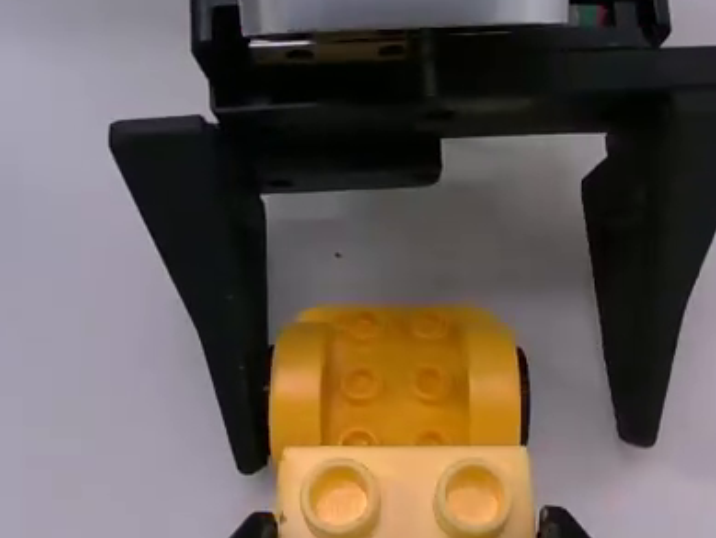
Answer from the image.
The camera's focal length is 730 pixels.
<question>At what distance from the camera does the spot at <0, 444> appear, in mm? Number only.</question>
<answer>189</answer>
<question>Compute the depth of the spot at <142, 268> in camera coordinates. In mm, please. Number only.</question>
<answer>220</answer>
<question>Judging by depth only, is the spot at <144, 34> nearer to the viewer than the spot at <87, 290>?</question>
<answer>nope</answer>
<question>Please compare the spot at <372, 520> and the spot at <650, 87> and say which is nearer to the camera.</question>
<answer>spot at <372, 520></answer>
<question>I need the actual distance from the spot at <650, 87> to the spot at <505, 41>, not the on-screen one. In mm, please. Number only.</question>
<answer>30</answer>
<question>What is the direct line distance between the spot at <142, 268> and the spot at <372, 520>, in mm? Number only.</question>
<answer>149</answer>
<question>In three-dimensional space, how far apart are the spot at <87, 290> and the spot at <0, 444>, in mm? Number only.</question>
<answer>49</answer>
